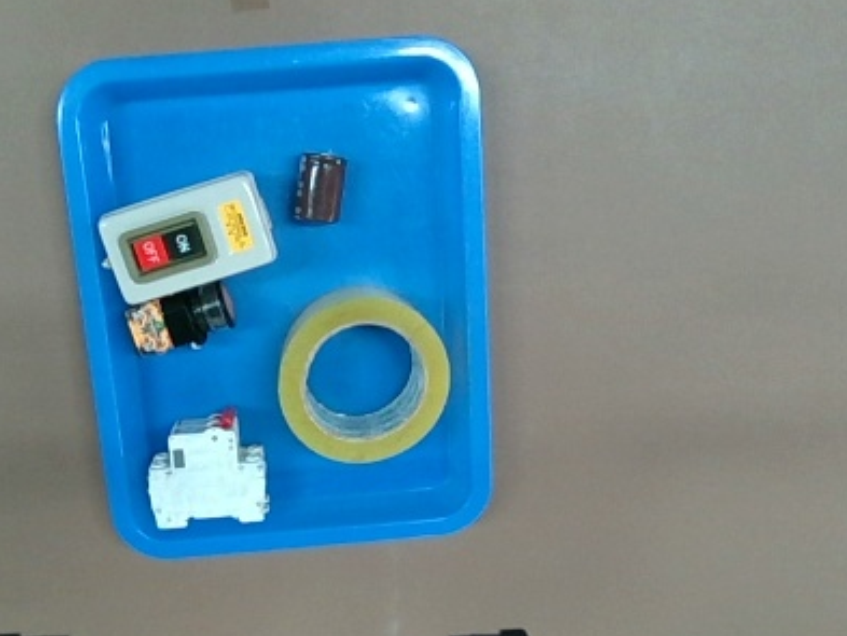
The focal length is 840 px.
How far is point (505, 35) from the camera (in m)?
0.54
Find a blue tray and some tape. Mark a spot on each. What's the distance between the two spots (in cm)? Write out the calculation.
Blue tray: pixel (156, 126), depth: about 54.4 cm
Tape: pixel (389, 430), depth: about 55.8 cm
Difference across the image: about 25.1 cm
Depth difference = 55.8 - 54.4 = 1.4 cm
Distance = sqrt(difference across the image^2 + depth difference^2) = sqrt(25.1^2 + 1.4^2) = 25.1 cm
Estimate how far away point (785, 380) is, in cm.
60.2
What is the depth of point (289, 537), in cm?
58.6
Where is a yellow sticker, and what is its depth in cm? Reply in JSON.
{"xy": [231, 212], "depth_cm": 50.8}
